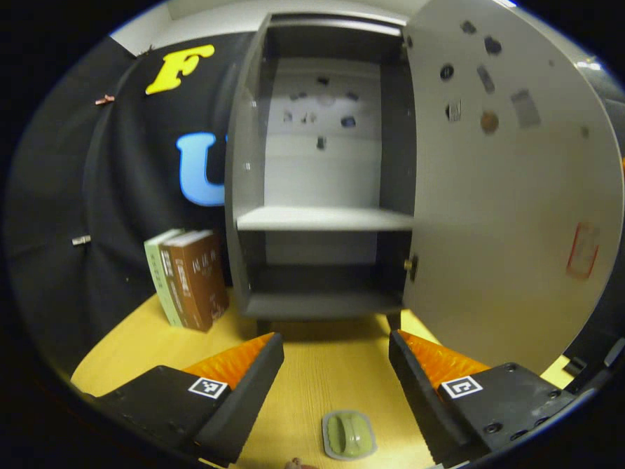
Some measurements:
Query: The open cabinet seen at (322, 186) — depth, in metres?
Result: Its depth is about 0.675 metres.
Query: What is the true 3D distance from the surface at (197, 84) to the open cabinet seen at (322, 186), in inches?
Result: It comes to 29.8 inches.
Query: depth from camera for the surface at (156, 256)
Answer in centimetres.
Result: I'd say 43.6 centimetres.
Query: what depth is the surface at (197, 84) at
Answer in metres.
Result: Approximately 0.645 metres.
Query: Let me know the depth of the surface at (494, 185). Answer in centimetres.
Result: Roughly 19.4 centimetres from the viewpoint.
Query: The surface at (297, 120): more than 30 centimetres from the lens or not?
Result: Yes.
